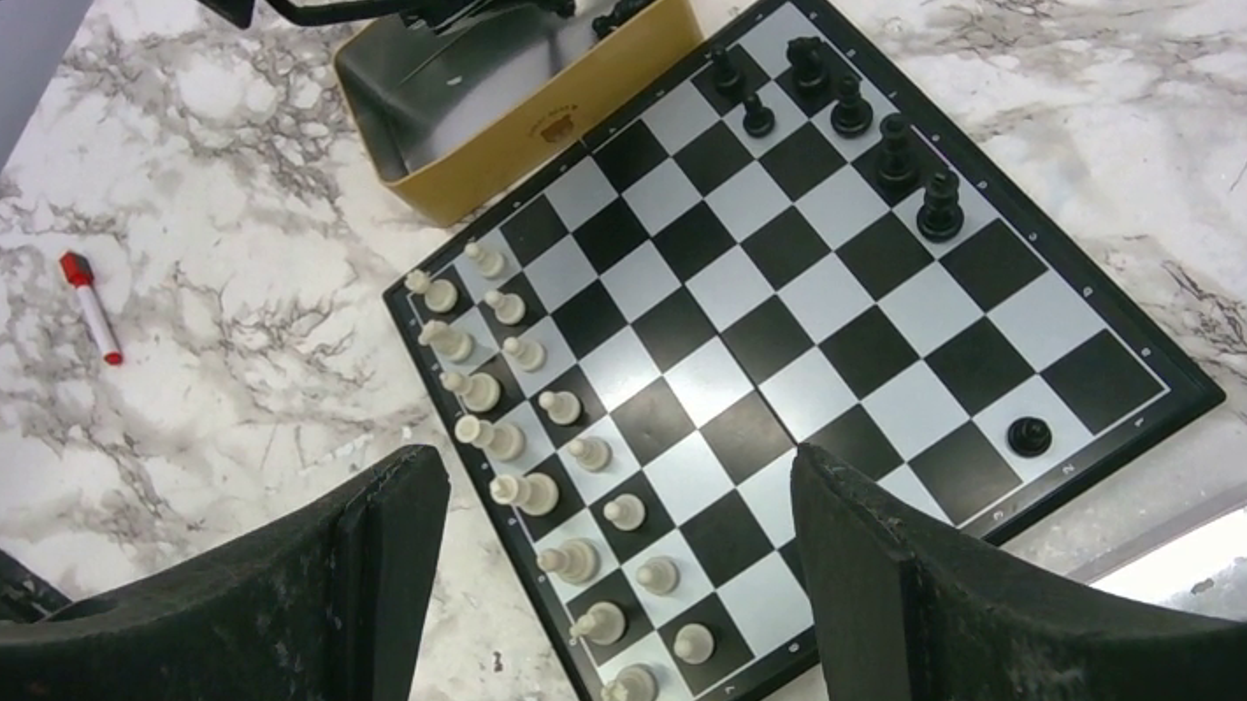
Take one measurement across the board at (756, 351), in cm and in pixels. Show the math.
Actual size ~ 28.1 cm
Endpoints: (494, 521), (1013, 185)
Size in pixels = sqrt((1013 - 494)**2 + (521 - 185)**2) = 618 px
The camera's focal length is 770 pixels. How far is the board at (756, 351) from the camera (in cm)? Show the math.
Distance from the camera = focal length * actual size / size in pixels = 770 * 28.1 / 618 = 35.0 cm
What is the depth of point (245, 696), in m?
0.075
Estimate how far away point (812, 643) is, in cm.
30.8
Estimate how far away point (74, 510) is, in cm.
49.1
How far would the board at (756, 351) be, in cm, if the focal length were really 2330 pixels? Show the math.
Distance from the camera = focal length * actual size / size in pixels = 2330 * 28.1 / 618 = 105.9 cm
